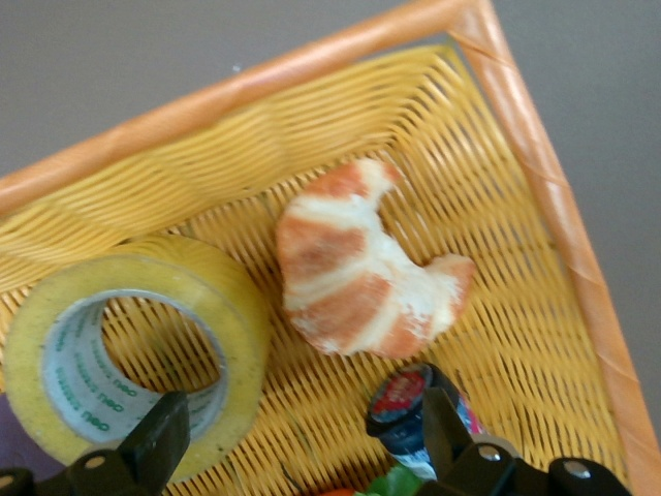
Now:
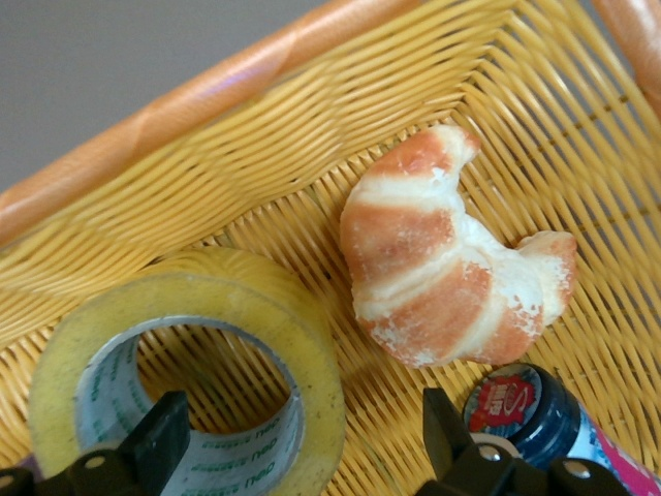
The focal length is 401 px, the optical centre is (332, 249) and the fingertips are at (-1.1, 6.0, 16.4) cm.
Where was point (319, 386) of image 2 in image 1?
[241, 358]
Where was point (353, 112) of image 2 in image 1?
[296, 140]
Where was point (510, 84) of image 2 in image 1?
[428, 131]
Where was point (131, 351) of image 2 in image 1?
[97, 315]
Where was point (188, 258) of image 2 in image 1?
[153, 243]
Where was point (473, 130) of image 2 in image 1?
[401, 163]
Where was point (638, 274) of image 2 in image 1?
[522, 299]
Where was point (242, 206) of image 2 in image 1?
[202, 204]
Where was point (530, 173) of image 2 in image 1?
[445, 204]
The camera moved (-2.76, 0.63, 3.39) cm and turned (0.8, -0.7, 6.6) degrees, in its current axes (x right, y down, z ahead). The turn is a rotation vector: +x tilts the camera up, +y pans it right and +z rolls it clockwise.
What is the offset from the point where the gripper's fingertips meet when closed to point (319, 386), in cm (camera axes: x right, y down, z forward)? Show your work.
Match in image 1: (241, 358)
Lens distortion: small
With the camera's turn undone = (241, 358) rotated by (-0.8, 0.7, -6.6) degrees = (259, 373)
Shift in x = 259 - 319 = -60 px
Pixels from centre = 259 - 332 = -73 px
Depth = (focal length × move right - pixels from centre × move ahead) / shift = (401 × (-2.76) - (-73) × 3.39) / (-60) = (-1106.76 - (-247.47)) / (-60) = -859.29 / (-60) = 14.3 cm
Right of the camera = (x - centre x) × depth / focal length = (319 - 332) × 14.3 / 401 = -0.5 cm
Down from the camera = (y - centre y) × depth / focal length = (386 - 249) × 14.3 / 401 = 4.9 cm
From the fingertips = (right, down, depth) - fingertips = (-0.5, 4.9, 14.3) - (-1.1, 6.0, 16.4) = (0.6, -1.1, -2.1) cm
Would closing now pinch that exact spot? maybe
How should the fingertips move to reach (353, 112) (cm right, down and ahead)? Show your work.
Match in image 1: (296, 140)
Lens distortion: small
With the camera's turn undone = (296, 140) rotated by (-0.8, 0.7, -6.6) degrees = (289, 151)
Shift in x = 289 - 353 = -64 px
Pixels from centre = 289 - 332 = -43 px
Depth = (focal length × move right - pixels from centre × move ahead) / shift = (401 × (-2.76) - (-43) × 3.39) / (-64) = (-1106.76 - (-145.77)) / (-64) = -960.99 / (-64) = 15.0 cm
Right of the camera = (x - centre x) × depth / focal length = (353 - 332) × 15.0 / 401 = 0.8 cm
Down from the camera = (y - centre y) × depth / focal length = (112 - 249) × 15.0 / 401 = -5.1 cm
From the fingertips = (right, down, depth) - fingertips = (0.8, -5.1, 15.0) - (-1.1, 6.0, 16.4) = (1.9, -11.1, -1.4) cm
Would closing now pinch that exact spot? no
